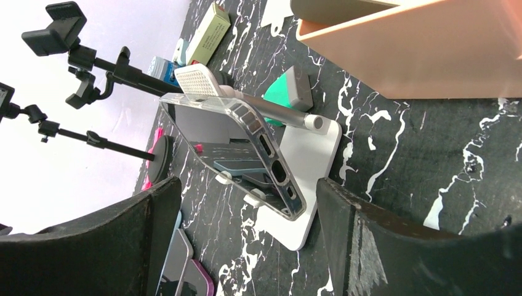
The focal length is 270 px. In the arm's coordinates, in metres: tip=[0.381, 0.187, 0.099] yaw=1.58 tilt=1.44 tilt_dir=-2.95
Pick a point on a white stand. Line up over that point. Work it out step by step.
White stand: at (309, 148)
Going straight down, the gripper lands at: (256, 184)
Gap right in the picture ~ -0.017 m (measured in the arm's xy plane; from this camera angle, the point appears right of the landing spot)
Gap up in the picture ~ 0.052 m
Picture right, in the arm's axes = (cos(yaw), sin(yaw)) = (cos(1.58), sin(1.58)) = (-0.009, 1.000)
Picture up, in the arm's axes = (-sin(yaw), cos(yaw)) = (-1.000, -0.009)
Move = gap right * picture right + gap up * picture up = -0.017 * (-0.009, 1.000) + 0.052 * (-1.000, -0.009) = (-0.052, -0.017) m
New position = tip + move = (0.381, 0.187) + (-0.052, -0.017) = (0.329, 0.170) m
Distance to move = sqrt((-0.052)**2 + (-0.017)**2) = 0.055 m
Lined up to begin with (within 0.02 m)? 0.055 >= 0.02, so no
